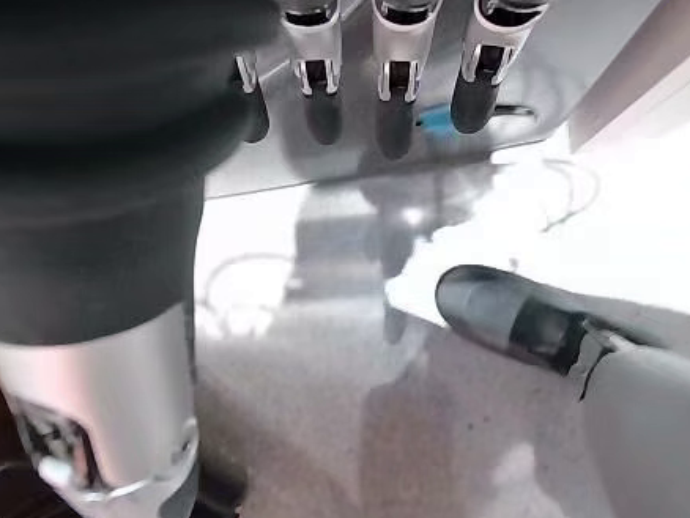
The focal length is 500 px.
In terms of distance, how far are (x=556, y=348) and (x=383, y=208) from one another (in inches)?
9.01

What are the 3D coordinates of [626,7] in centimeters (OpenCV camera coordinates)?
(12.8, -11.5, 23.1)

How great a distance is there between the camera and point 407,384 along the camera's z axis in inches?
21.18

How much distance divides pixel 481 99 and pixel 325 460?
0.473 m

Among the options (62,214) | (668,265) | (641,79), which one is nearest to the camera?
(62,214)

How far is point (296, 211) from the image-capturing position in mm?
579

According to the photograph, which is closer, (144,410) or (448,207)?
(144,410)

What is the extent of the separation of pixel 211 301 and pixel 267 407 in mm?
139

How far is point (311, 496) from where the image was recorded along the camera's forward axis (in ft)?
1.777

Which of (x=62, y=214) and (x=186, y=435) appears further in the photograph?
(x=186, y=435)

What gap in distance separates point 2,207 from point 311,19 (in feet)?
0.308

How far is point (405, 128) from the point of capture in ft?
0.598

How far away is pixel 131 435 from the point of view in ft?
0.261

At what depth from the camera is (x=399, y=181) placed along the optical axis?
22.09 inches

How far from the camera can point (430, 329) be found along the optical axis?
0.540 metres

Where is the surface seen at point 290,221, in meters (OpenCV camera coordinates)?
(-0.064, -0.044, 0.579)

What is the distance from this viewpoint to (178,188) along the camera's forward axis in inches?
2.46

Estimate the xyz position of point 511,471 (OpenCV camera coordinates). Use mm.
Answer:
(170, 219, 514)

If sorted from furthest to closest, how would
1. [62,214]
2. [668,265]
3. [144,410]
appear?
[668,265] → [144,410] → [62,214]

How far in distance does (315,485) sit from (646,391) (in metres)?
0.418

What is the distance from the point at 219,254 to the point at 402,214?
8.70 inches

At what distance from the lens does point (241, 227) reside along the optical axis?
589mm
